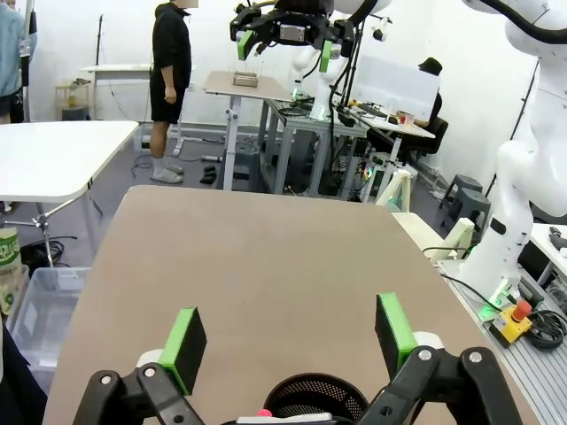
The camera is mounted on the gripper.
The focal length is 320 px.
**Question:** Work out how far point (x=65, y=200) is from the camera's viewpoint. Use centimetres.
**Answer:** 56.0cm

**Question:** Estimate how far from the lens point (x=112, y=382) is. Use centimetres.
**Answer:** 8.9cm

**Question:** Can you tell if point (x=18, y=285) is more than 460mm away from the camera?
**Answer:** yes

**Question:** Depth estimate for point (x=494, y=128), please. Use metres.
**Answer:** 2.680m

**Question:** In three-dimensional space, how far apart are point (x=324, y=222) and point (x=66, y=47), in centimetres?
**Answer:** 408.8cm

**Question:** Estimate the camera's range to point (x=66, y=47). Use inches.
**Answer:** 112.3in

